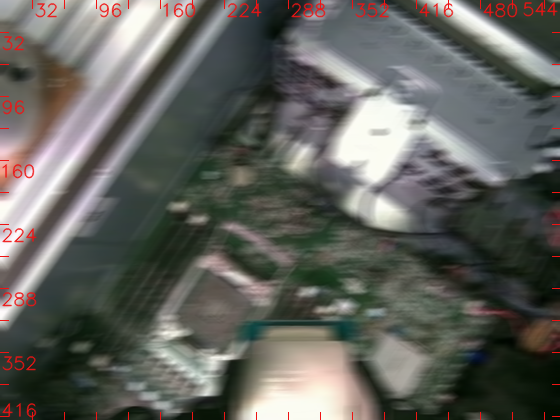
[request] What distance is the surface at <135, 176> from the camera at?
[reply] About 0.249 metres.
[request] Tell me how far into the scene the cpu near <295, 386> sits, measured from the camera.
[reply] Roughly 0.150 metres from the viewpoint.
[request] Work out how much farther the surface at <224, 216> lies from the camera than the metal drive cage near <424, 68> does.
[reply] It's 0.068 metres deeper.
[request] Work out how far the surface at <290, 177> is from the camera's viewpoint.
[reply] It's 0.364 metres away.
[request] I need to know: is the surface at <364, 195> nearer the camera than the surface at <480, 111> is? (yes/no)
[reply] no
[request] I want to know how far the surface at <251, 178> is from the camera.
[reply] About 0.361 metres from the camera.
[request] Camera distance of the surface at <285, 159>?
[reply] Somewhere near 0.378 metres.
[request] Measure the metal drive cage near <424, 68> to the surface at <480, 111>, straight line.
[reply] The distance is about 0.051 metres.
